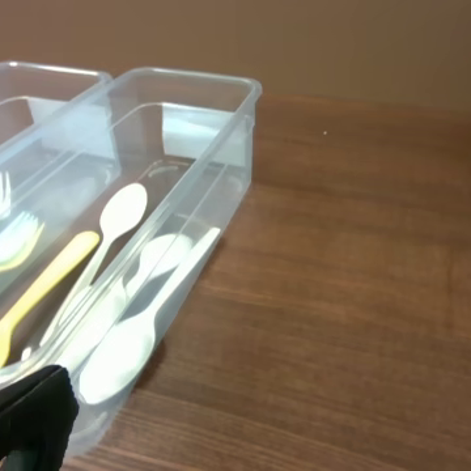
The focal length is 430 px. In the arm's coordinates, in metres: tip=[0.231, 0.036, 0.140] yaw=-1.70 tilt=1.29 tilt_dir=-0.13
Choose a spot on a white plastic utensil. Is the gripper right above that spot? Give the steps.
White plastic utensil: pixel (153, 268)
Spot straight below the gripper: below the picture
Offset right in the picture ≈ -0.091 m
Offset up in the picture ≈ 0.173 m
Picture right, in the arm's axes = (cos(yaw), sin(yaw)) = (cos(-1.70), sin(-1.70)) = (-0.129, -0.992)
Picture up, in the arm's axes = (-sin(yaw), cos(yaw)) = (0.992, -0.129)
Move = offset right · picture right + offset up · picture up = -0.091 · (-0.129, -0.992) + 0.173 · (0.992, -0.129) = (0.183, 0.068) m
Target = tip + move = (0.231, 0.036) + (0.183, 0.068) = (0.414, 0.104) m
Distance to move = √(0.183² + 0.068²) = 0.195 m
Lined up (within 0.02 m)? 0.195 ≥ 0.02, so no
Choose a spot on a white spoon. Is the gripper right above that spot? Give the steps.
White spoon: pixel (121, 355)
Spot straight below the gripper: below the picture
Offset right in the picture ≈ -0.096 m
Offset up in the picture ≈ 0.101 m
Picture right, in the arm's axes = (cos(yaw), sin(yaw)) = (cos(-1.70), sin(-1.70)) = (-0.129, -0.992)
Picture up, in the arm's axes = (-sin(yaw), cos(yaw)) = (0.992, -0.129)
Move = offset right · picture right + offset up · picture up = -0.096 · (-0.129, -0.992) + 0.101 · (0.992, -0.129) = (0.113, 0.082) m
Target = tip + move = (0.231, 0.036) + (0.113, 0.082) = (0.344, 0.118) m
Distance to move = √(0.113² + 0.082²) = 0.140 m
Lined up (within 0.02 m)? 0.140 ≥ 0.02, so no
